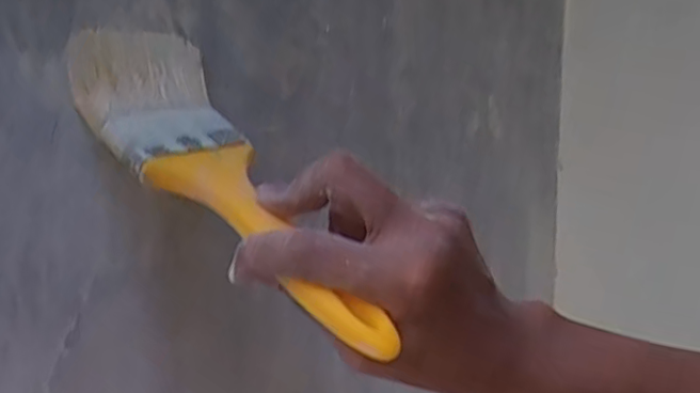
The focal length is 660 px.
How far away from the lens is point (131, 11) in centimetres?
33.0

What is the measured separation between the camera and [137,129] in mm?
303

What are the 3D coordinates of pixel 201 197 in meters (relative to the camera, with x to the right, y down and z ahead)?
(-0.064, 0.000, 0.288)

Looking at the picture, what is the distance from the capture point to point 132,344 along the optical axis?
333mm

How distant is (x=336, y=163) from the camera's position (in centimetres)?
24.9

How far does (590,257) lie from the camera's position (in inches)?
36.49

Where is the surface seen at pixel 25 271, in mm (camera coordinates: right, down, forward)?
(-142, 33, 290)

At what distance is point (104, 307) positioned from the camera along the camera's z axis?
12.66 inches

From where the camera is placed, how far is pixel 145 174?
11.27 inches

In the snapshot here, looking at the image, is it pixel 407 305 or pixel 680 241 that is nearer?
pixel 407 305

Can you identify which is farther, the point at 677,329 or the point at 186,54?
the point at 677,329

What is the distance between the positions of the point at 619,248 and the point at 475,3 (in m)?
0.448

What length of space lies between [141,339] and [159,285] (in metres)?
0.029

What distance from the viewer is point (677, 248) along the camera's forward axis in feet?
2.964

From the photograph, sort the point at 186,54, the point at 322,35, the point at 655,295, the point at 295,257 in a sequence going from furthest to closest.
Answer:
the point at 655,295 > the point at 322,35 > the point at 186,54 > the point at 295,257

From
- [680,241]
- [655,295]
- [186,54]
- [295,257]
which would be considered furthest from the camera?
[655,295]

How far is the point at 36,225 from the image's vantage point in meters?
0.295

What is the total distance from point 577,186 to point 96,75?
68.9cm

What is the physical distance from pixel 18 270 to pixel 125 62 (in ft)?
0.354

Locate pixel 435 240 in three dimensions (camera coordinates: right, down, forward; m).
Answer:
(0.033, 0.017, 0.254)

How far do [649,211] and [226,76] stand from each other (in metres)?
0.645

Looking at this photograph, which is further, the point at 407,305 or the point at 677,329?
the point at 677,329

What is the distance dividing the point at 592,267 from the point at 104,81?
0.795 metres
